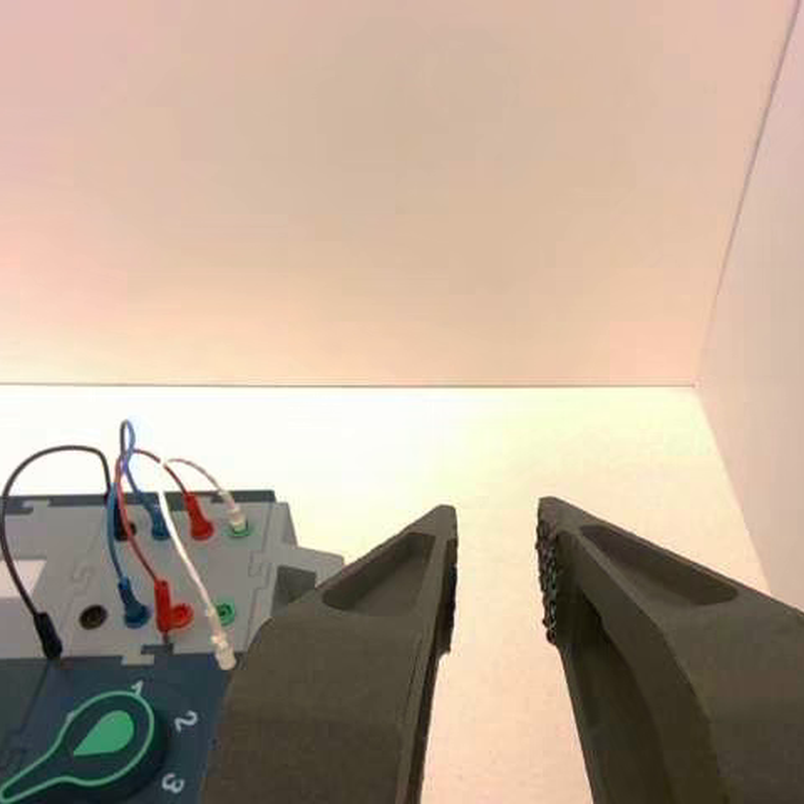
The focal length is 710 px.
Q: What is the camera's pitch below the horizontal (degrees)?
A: About 43 degrees.
